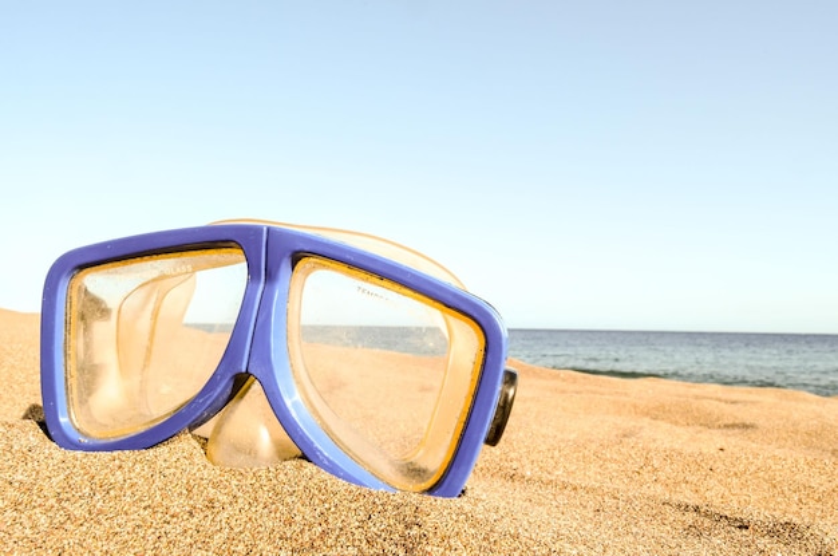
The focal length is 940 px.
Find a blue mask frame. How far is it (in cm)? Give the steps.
Position in the image: (269, 349)
Opposite edges: (44, 312), (514, 381)
Apparent size = √((514 − 44)² + (381 − 312)²) = 475 px
Actual size ≈ 14.9 cm
Depth = focal length × actual size ÷ apparent size = 940 × 14.9 ÷ 475 = 29.5 cm
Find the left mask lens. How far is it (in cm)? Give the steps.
Position in the image: (147, 335)
Opposite edges: (72, 420), (229, 247)
Apparent size = √((229 − 72)² + (420 − 247)²) = 234 px
Actual size ≈ 8.3 cm
Depth = focal length × actual size ÷ apparent size = 940 × 8.3 ÷ 234 = 33.3 cm
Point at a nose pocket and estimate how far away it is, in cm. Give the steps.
Position in the image: (249, 432)
Opposite edges: (246, 379), (256, 466)
Apparent size = √((256 − 246)² + (466 − 379)²) = 88 px
Actual size ≈ 2.8 cm
Depth = focal length × actual size ÷ apparent size = 940 × 2.8 ÷ 88 = 29.9 cm
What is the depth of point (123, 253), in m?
0.315
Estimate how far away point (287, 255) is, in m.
0.296
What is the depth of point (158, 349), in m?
0.351
